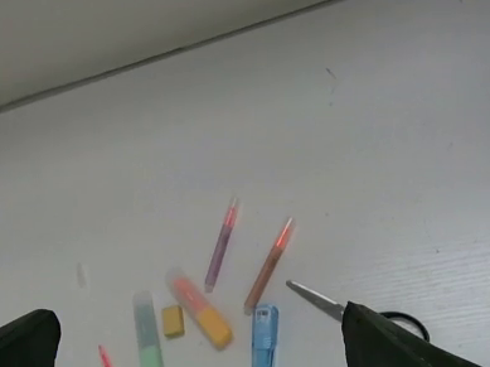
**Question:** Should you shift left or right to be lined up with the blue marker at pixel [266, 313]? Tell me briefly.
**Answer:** Right, that's it.

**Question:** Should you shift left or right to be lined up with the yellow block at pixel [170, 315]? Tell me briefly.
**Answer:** Left, that's it.

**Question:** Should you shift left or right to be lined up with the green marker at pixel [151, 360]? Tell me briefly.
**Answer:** Left, that's it.

